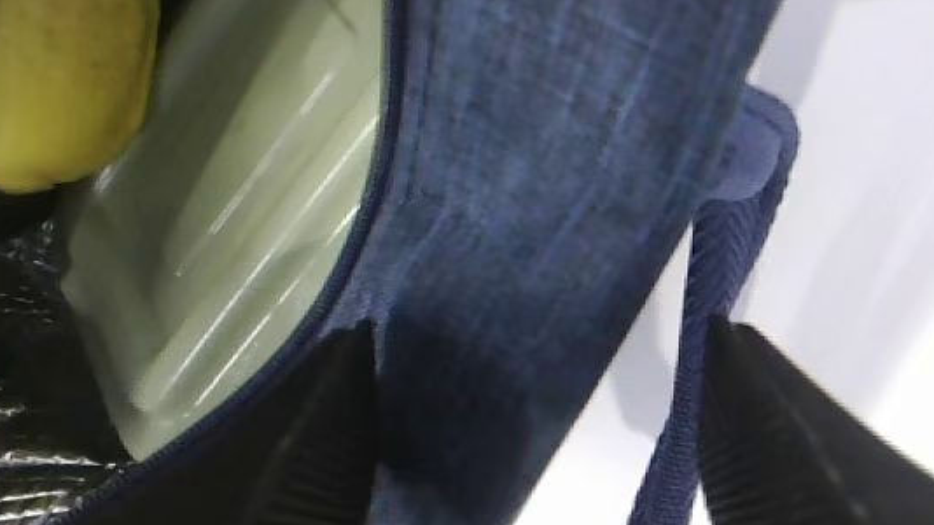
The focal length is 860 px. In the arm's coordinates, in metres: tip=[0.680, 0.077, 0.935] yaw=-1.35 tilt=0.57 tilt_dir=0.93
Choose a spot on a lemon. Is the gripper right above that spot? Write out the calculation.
Lemon: pixel (69, 2)
Spot straight below the gripper: (687, 297)
Error right in the image ~ -0.114 m
Error up in the image ~ 0.068 m
Image right, in the arm's axes = (cos(yaw), sin(yaw)) = (cos(-1.35), sin(-1.35)) = (0.219, -0.976)
Image up, in the arm's axes = (-sin(yaw), cos(yaw)) = (0.976, 0.219)
Move = error right * image right + error up * image up = -0.114 * (0.219, -0.976) + 0.068 * (0.976, 0.219) = (0.041, 0.126) m
Goal = tip + move = (0.680, 0.077) + (0.041, 0.126) = (0.721, 0.203) m
Length of the move = sqrt(0.041**2 + 0.126**2) = 0.133 m
Lined up (within 0.02 m)? 0.133 >= 0.02, so no
